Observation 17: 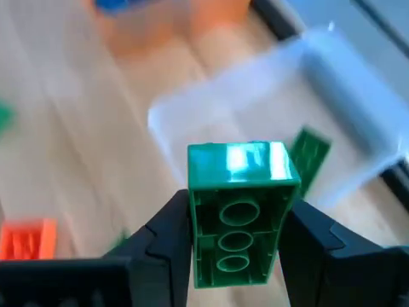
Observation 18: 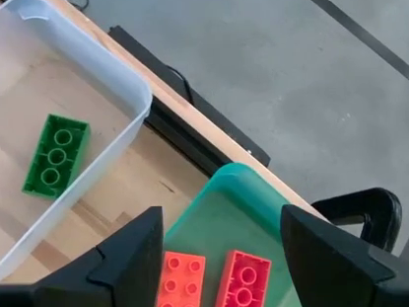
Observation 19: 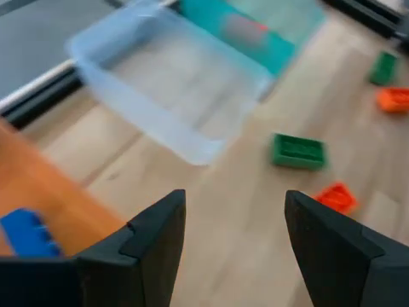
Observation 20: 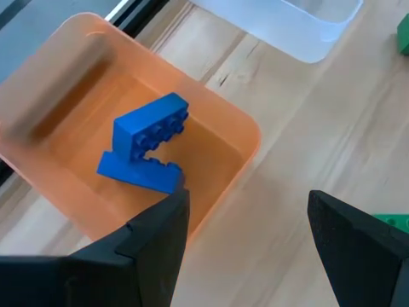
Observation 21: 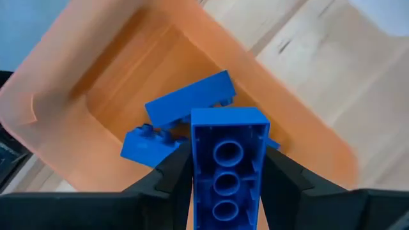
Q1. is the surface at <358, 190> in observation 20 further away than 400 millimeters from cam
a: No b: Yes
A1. a

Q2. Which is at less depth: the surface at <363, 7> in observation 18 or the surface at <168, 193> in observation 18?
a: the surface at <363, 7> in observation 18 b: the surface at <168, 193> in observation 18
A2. b

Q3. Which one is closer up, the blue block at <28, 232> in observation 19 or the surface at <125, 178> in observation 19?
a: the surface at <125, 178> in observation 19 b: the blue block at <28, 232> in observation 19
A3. b

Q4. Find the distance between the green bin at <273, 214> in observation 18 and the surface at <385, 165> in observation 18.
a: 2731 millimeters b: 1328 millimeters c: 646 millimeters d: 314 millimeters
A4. b

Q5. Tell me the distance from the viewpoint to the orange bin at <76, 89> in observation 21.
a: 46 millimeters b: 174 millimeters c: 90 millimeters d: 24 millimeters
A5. b

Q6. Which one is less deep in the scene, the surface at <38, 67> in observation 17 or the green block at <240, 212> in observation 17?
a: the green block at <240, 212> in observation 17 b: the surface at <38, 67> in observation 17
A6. a

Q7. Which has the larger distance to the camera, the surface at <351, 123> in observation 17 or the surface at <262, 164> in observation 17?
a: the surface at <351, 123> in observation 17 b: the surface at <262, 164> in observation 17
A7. a

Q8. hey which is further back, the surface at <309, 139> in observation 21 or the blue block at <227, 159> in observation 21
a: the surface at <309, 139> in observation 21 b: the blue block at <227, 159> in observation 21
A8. a

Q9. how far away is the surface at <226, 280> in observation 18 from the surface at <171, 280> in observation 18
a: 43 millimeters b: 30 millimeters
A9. a

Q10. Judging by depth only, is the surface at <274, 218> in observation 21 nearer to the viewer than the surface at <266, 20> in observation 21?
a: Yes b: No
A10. a

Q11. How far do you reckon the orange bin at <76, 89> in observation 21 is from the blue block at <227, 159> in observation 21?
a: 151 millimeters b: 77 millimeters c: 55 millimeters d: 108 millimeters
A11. a

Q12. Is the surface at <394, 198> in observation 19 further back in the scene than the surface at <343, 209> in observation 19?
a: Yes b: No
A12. a

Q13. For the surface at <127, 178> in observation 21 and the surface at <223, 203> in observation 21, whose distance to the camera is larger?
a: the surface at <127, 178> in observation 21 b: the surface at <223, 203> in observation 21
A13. a

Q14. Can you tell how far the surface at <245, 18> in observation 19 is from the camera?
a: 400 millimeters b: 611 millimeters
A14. a

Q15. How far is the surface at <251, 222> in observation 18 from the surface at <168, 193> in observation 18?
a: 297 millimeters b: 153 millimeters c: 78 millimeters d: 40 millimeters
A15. c

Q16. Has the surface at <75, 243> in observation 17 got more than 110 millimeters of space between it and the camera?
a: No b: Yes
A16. b

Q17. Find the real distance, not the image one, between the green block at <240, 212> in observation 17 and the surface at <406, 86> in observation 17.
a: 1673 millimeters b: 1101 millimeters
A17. a

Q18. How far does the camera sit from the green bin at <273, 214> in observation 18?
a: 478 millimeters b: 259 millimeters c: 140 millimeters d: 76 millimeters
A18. b

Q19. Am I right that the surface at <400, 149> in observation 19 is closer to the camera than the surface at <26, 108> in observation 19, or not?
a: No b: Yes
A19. a

